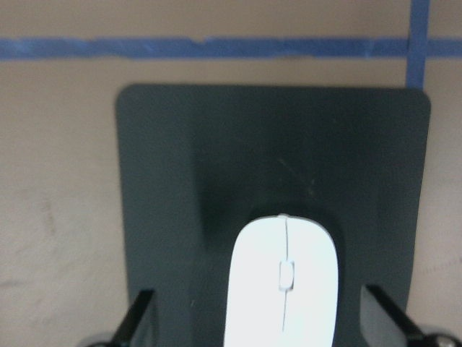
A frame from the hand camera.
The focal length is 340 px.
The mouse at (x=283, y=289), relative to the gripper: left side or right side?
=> Looks like right.
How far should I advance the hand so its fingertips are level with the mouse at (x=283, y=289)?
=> 0.006 meters from the fingertips.
